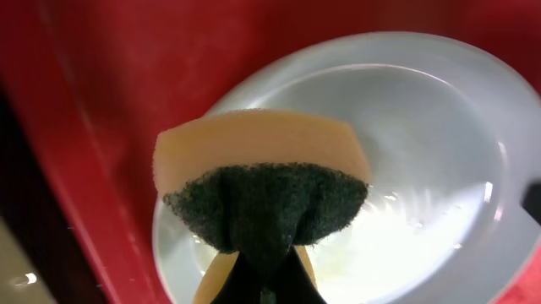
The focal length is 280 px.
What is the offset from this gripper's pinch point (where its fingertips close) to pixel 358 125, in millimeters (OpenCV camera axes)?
(39, -46, 25)

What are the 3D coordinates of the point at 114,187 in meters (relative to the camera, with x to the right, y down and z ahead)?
(-0.072, 0.016, 0.125)

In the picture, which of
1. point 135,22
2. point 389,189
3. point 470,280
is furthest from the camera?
point 470,280

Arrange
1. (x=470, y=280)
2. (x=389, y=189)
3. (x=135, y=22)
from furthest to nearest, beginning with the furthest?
(x=470, y=280) > (x=389, y=189) > (x=135, y=22)

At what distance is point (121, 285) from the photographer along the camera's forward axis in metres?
0.146

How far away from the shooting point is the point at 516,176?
0.139 metres

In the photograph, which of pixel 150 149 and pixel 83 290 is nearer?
pixel 150 149

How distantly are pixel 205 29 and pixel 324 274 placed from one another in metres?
0.137

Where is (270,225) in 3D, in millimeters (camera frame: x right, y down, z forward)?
(0, 19, 71)

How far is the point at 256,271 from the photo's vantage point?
0.224 ft

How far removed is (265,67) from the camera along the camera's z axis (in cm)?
11.1

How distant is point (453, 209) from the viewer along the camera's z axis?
0.145m

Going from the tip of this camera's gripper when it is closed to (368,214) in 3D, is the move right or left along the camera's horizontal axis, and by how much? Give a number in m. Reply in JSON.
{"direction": "right", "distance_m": 0.051}

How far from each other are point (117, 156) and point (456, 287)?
0.198 metres

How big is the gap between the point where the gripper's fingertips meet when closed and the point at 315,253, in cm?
6.1

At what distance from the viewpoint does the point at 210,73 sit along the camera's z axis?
0.364 ft

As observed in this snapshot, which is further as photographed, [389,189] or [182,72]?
[389,189]

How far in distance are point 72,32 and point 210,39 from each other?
0.050m

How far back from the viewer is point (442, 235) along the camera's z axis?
0.496ft

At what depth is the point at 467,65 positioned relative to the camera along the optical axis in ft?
0.363

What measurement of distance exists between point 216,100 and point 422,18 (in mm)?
90

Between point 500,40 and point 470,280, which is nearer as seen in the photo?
point 500,40

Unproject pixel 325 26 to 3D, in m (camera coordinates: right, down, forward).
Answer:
(0.021, -0.050, 0.108)

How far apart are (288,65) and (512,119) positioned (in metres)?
0.108

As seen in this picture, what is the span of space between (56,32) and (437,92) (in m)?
0.153

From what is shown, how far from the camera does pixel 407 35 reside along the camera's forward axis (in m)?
0.103

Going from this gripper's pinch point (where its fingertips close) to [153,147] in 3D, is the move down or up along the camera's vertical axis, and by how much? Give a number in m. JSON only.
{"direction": "up", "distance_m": 0.036}
